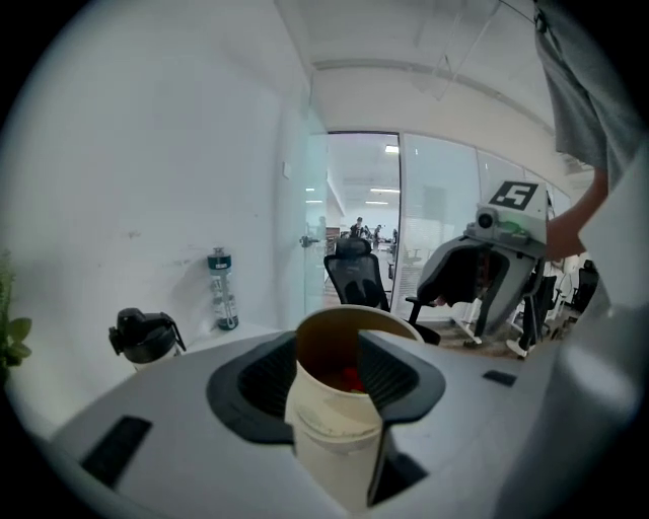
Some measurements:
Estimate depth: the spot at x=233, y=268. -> I'd estimate 52.0 centimeters.
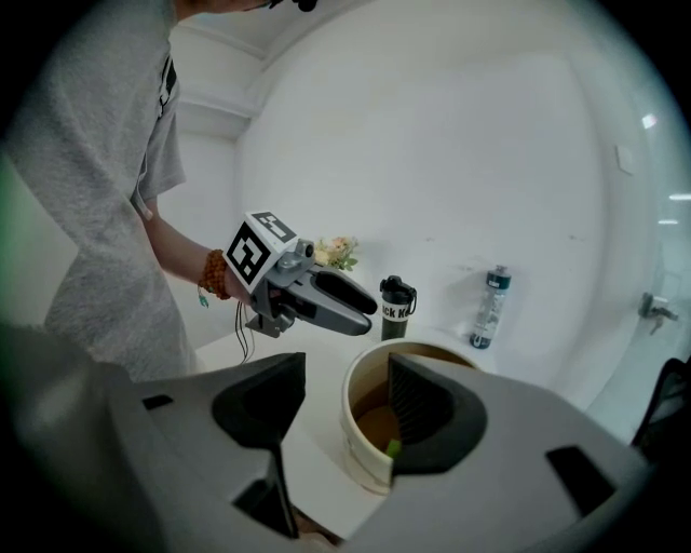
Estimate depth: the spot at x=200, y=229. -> I'd estimate 108.9 centimeters.
